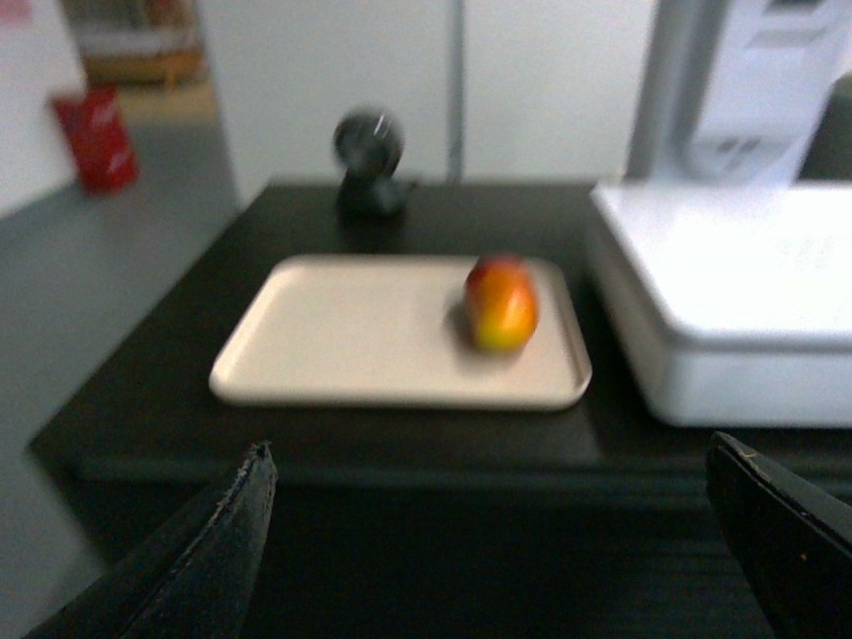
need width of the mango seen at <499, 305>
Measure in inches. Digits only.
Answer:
2.5
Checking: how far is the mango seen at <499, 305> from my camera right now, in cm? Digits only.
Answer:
43.8
